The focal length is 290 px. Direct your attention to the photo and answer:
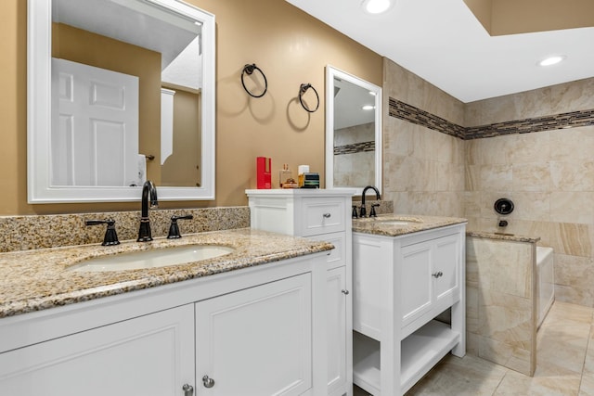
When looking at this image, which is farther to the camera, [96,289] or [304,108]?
[304,108]

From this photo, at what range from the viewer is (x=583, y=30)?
204 cm

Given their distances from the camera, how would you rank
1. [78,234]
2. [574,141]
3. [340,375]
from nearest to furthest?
[78,234] → [340,375] → [574,141]

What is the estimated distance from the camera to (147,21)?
1310 millimetres

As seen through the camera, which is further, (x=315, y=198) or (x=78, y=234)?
(x=315, y=198)

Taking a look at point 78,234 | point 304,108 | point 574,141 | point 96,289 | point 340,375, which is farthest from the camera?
point 574,141

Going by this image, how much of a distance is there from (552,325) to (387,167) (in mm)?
1990

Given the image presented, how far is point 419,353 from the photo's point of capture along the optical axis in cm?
185

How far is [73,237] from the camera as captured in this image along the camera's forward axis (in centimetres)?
109

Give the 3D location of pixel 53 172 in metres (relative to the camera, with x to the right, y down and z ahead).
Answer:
(-0.90, -0.10, 1.09)

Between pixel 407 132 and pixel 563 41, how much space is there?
123cm

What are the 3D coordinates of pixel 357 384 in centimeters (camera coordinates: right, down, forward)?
(35, 106, 168)

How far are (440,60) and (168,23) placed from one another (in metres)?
2.19

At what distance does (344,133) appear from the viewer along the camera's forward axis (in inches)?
85.0

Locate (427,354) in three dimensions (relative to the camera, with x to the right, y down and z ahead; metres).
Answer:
(0.81, 0.98, 1.83)

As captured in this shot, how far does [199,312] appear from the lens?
0.79m

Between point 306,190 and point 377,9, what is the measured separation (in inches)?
52.2

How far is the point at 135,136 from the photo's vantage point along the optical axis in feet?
4.17

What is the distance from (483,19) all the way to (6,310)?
275cm

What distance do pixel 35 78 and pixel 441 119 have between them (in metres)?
3.35

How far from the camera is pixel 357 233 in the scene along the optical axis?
166 cm

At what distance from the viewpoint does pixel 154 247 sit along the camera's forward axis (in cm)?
110

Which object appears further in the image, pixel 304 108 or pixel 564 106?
pixel 564 106
